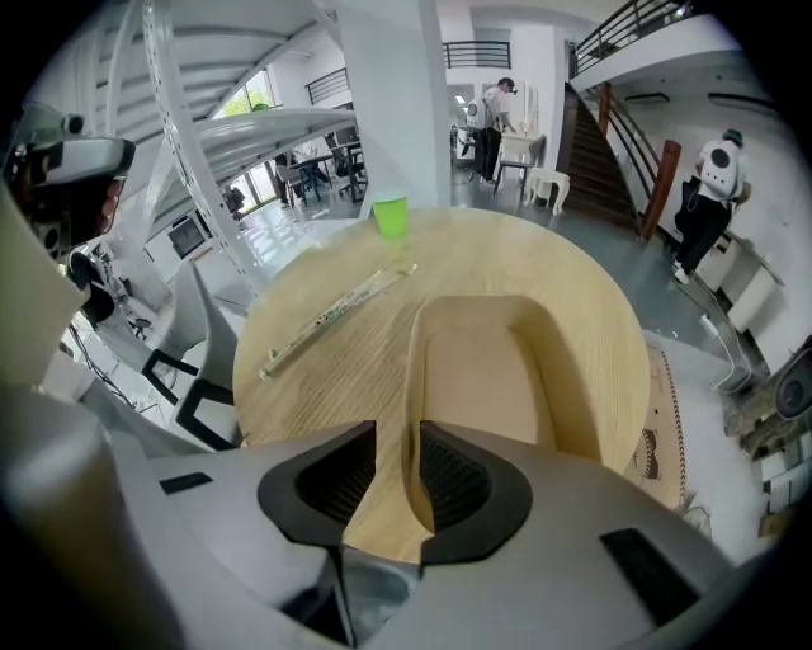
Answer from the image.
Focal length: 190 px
Give me the direct distance from the small green cup @ (x=391, y=215) to the long wrapped stick @ (x=330, y=314).
A. 21.5 cm B. 39.1 cm C. 129.5 cm D. 71.2 cm
A
Judging by the image, how wide do you think the small green cup is?
A. 2.8 cm B. 1.4 cm C. 5.9 cm
C
What's the distance to the shallow wooden container from the camera position?
A. 33.5 cm B. 72.7 cm C. 158.0 cm D. 15.4 cm
D
